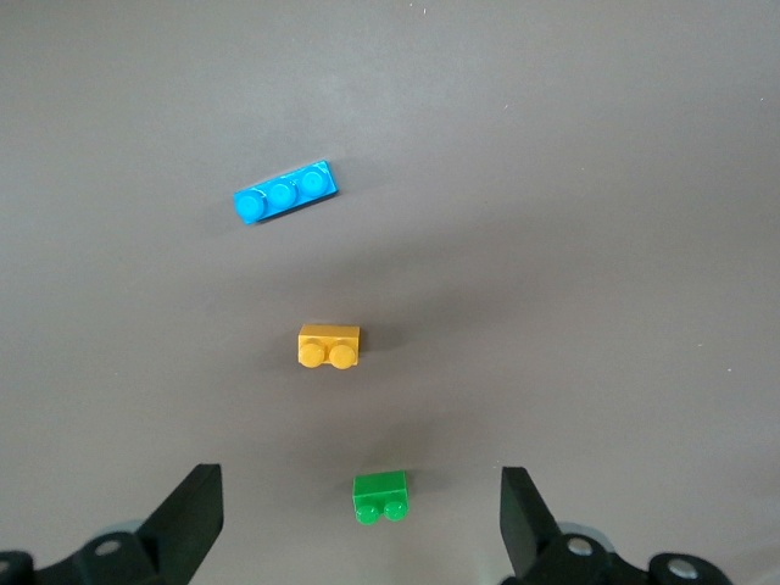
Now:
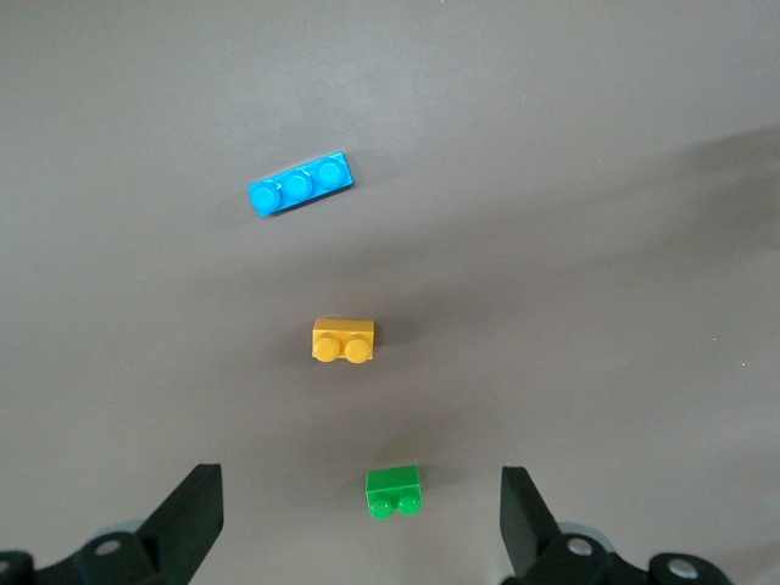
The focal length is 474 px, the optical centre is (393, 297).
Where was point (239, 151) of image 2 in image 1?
[225, 160]
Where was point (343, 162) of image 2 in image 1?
[326, 171]
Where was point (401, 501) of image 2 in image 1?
[387, 506]
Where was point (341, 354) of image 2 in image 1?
[326, 359]
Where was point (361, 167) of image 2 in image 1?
[346, 175]
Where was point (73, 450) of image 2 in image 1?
[64, 454]
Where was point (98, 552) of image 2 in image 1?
on the gripper
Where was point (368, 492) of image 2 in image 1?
[355, 497]
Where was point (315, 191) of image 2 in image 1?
[298, 200]
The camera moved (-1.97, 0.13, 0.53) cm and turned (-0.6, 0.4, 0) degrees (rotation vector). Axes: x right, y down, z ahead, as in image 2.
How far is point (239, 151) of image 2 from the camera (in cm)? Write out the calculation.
Same point in image 1: (225, 160)
Lens distortion: small
With the camera's turn undone = (225, 160) rotated by (0.6, -0.4, 0) degrees = (221, 154)
Parallax in x = 221 − 239 = -18 px
Pixels from centre = 221 − 393 = -172 px
Depth = (focal length × move right − pixels from centre × move ahead) / parallax = (474 × (-1.97) − (-172) × 0.53) / (-18) = (-933.78 − (-91.16)) / (-18) = -842.62 / (-18) = 46.8 cm
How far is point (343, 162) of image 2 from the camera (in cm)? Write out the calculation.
Same point in image 1: (326, 171)
Lens distortion: small
With the camera's turn undone = (326, 171) rotated by (0.6, -0.4, 0) degrees = (322, 166)
Parallax in x = 322 − 343 = -21 px
Pixels from centre = 322 − 393 = -71 px
Depth = (focal length × move right − pixels from centre × move ahead) / parallax = (474 × (-1.97) − (-71) × 0.53) / (-21) = (-933.78 − (-37.63)) / (-21) = -896.15 / (-21) = 42.7 cm
